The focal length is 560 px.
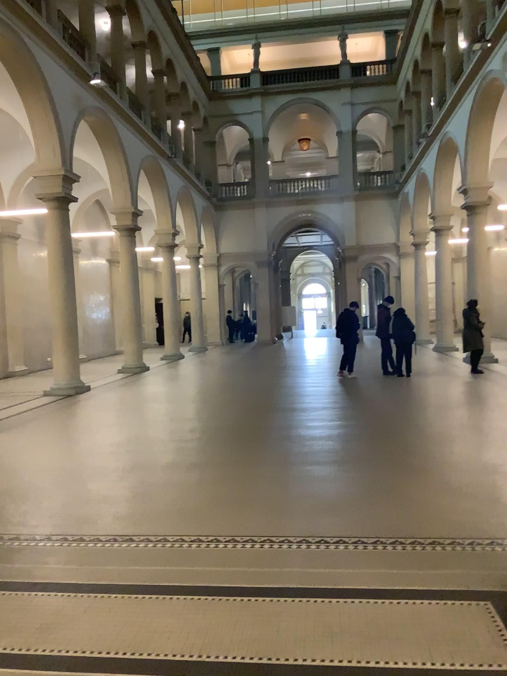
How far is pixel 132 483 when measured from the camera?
496cm

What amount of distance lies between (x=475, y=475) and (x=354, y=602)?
2.23 meters

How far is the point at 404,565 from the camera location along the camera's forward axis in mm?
3377

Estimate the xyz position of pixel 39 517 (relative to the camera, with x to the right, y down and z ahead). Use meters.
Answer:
(-1.63, 1.43, 4.28)

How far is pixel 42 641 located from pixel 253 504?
204cm

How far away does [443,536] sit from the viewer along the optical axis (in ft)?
12.2

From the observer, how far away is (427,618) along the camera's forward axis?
281cm

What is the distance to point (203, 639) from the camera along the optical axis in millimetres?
2680

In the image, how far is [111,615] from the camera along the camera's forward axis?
2955mm

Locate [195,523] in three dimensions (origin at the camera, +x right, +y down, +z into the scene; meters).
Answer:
(-0.42, 1.43, 4.16)

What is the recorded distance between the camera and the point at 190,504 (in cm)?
451

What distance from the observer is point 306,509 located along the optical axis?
14.2ft

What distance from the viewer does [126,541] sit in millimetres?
3873

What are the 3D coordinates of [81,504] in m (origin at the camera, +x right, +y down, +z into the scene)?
(-1.37, 1.40, 4.51)
